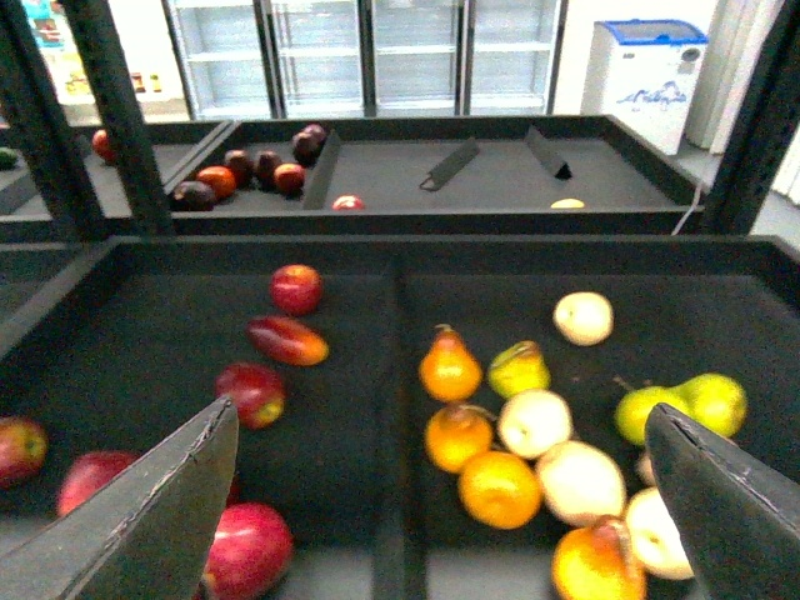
Q1. Would the yellow fruit at pixel <498, 486> make it through a 0.2 m-wide passage?
A1. Yes

Q2. What's the depth to the yellow fruit at pixel <498, 486>, in m?
A2. 0.483 m

Q3. which one is more distant the red apple at pixel <23, 438> or the small dark round fruit at pixel <238, 161>
A3. The small dark round fruit

